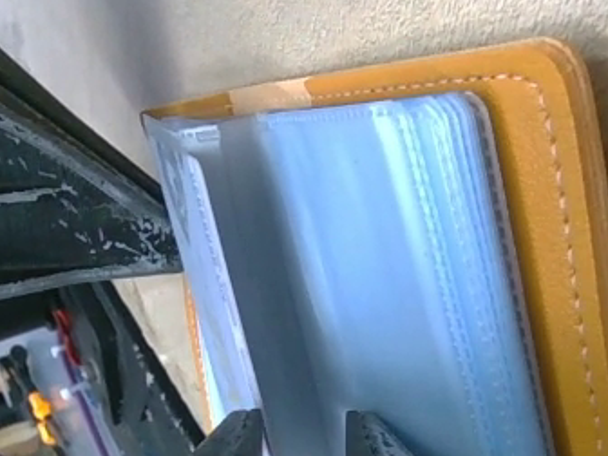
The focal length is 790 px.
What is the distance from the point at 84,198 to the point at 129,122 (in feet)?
0.22

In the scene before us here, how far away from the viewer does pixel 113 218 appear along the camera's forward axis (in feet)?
0.62

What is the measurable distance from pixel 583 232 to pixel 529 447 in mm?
29

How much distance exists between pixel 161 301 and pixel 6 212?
10.3 cm

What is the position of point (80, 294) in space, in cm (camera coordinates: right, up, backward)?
(-10.9, -3.3, -38.4)

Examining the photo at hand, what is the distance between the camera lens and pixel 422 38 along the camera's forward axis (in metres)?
0.11

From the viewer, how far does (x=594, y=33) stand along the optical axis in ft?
0.27

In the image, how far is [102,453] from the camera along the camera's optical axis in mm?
512

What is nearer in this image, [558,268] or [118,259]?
[558,268]

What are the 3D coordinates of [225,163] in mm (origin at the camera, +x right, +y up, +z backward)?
(-14, 11, -139)

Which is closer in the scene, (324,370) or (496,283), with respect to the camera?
(496,283)

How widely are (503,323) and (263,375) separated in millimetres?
62

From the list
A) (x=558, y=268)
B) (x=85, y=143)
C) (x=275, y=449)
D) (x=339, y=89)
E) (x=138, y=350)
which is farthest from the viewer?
(x=138, y=350)

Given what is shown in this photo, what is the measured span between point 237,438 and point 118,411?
294 millimetres

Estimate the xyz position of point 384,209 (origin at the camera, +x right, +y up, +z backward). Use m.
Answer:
(0.011, 0.002, -0.108)

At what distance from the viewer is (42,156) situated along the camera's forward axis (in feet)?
0.59

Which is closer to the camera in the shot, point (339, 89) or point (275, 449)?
point (339, 89)

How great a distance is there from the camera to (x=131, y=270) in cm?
19.5

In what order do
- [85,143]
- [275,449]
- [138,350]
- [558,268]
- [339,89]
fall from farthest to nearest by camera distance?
[138,350] > [85,143] > [275,449] > [339,89] > [558,268]

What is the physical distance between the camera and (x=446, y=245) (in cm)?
9.7

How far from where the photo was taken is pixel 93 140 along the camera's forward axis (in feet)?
0.61

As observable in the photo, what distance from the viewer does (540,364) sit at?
93 mm
